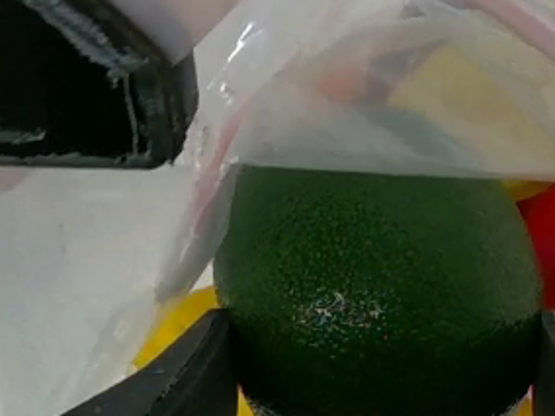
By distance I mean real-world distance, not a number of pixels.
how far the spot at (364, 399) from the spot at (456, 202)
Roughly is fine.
around 4cm
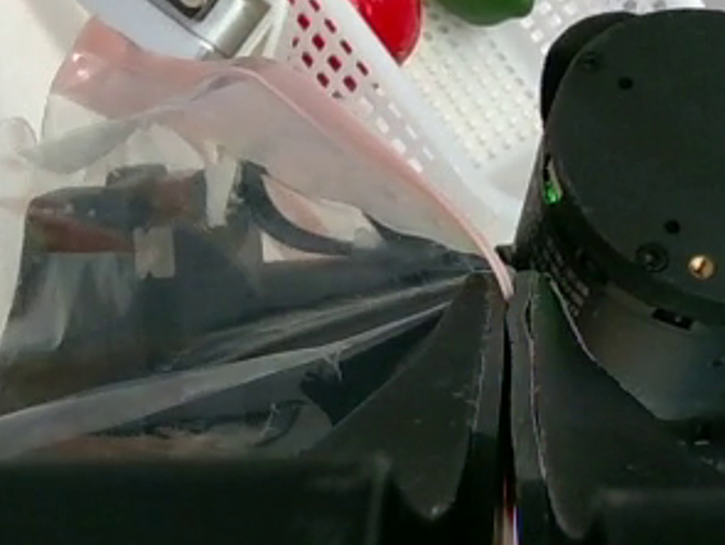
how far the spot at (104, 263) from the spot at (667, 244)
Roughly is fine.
around 9cm
